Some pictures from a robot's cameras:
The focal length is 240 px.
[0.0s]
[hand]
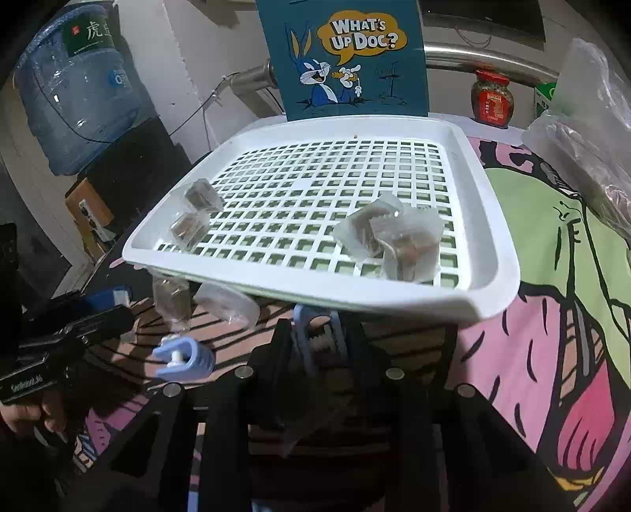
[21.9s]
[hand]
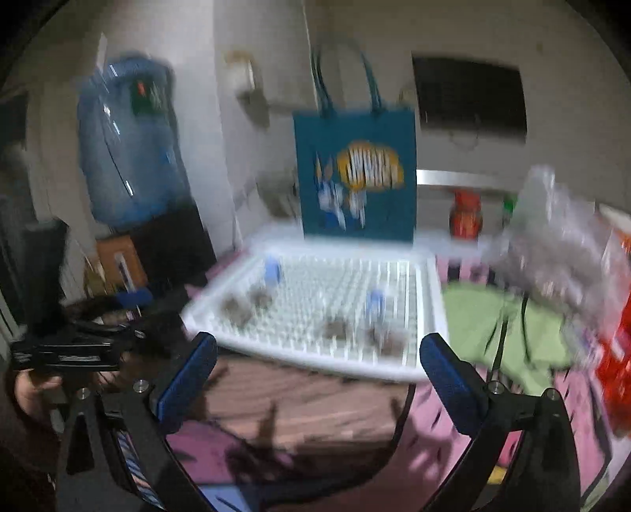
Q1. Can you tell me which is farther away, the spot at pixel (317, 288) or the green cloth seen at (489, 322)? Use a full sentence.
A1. In this photo, of the spot at pixel (317, 288) and the green cloth seen at (489, 322), the more distant one is the spot at pixel (317, 288).

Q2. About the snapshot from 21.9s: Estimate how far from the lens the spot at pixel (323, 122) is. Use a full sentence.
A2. The photo places the spot at pixel (323, 122) at a depth of 457 mm.

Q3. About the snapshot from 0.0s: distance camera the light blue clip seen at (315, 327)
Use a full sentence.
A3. From the lens, the light blue clip seen at (315, 327) is about 136 mm away.

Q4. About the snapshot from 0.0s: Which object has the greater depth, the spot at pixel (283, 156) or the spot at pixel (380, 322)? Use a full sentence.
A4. Between the spot at pixel (283, 156) and the spot at pixel (380, 322), the more distant from the lens is the spot at pixel (283, 156).

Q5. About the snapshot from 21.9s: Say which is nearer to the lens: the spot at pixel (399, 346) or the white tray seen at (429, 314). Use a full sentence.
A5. Between the spot at pixel (399, 346) and the white tray seen at (429, 314), the lens is nearest to the spot at pixel (399, 346).

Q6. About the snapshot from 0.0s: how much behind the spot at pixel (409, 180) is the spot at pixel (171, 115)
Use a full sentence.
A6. Behind the spot at pixel (409, 180), at a greater camera distance, sits the spot at pixel (171, 115), by 225 mm.

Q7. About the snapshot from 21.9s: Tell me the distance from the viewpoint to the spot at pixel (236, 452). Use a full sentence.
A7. The estimated depth of the spot at pixel (236, 452) from the camera is 163 mm.

